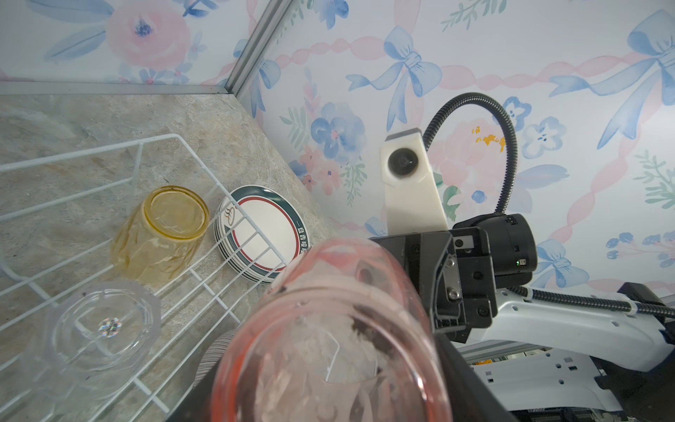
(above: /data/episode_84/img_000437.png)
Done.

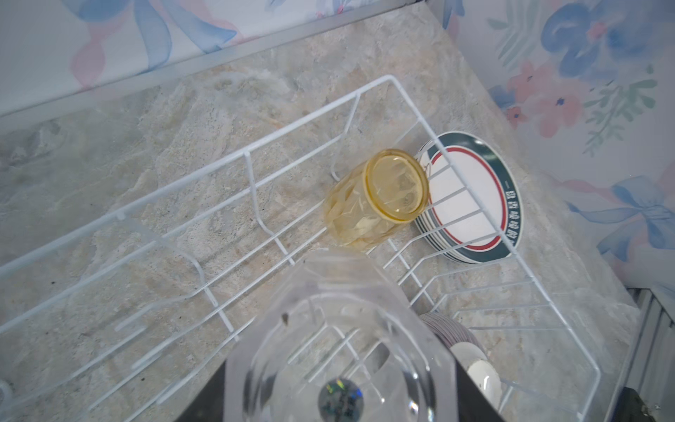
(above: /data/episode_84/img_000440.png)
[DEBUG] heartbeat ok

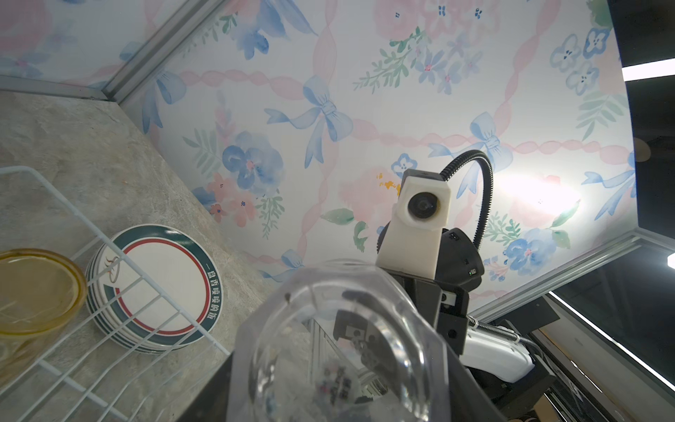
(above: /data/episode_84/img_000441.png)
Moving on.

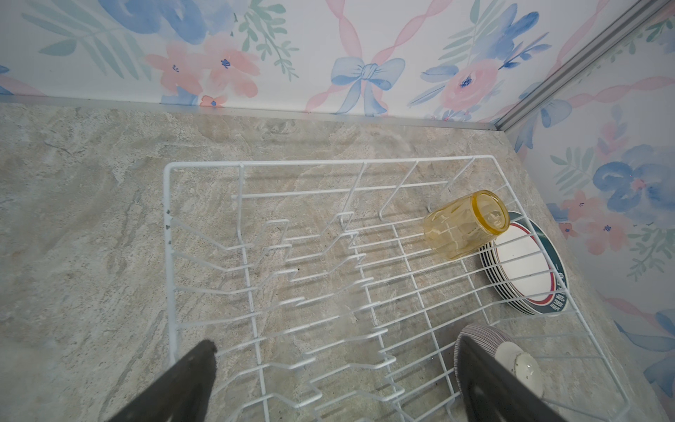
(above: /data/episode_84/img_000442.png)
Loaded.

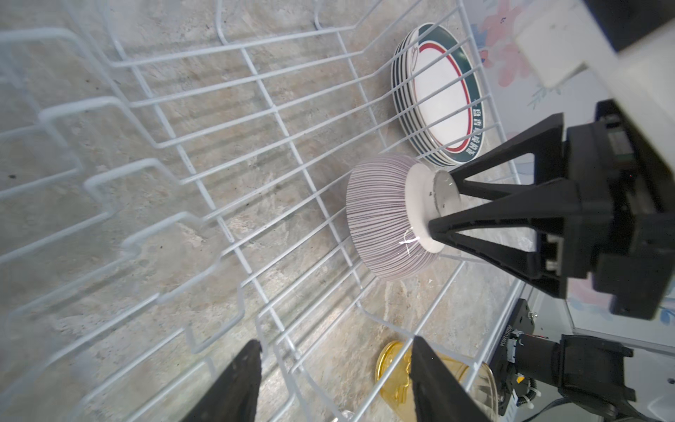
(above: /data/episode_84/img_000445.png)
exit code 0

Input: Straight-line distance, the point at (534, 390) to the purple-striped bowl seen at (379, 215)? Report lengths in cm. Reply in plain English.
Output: roughly 52.9 cm
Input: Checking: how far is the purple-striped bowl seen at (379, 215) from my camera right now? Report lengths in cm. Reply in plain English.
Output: Somewhere near 17.6 cm.
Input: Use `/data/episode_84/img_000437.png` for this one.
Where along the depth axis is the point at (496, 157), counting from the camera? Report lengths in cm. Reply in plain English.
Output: It's roughly 51.4 cm from the lens.
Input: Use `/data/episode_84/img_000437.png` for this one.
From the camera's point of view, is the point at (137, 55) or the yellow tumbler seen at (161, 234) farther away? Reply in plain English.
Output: The point at (137, 55) is deeper.
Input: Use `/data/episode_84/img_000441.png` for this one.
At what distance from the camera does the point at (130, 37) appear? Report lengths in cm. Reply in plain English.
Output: Approximately 44.9 cm.
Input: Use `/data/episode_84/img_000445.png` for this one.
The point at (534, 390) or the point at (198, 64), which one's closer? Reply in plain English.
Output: The point at (198, 64) is closest.
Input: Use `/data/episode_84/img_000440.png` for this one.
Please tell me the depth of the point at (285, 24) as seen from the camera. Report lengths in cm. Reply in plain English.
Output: I'd say 36.7 cm.
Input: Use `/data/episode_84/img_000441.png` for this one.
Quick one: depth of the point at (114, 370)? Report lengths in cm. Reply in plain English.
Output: Depth: 27.5 cm.
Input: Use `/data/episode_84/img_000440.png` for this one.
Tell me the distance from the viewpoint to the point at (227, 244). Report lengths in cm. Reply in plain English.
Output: Approximately 25.6 cm.
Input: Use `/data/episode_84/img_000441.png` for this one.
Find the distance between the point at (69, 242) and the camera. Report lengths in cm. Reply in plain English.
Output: About 30.1 cm.
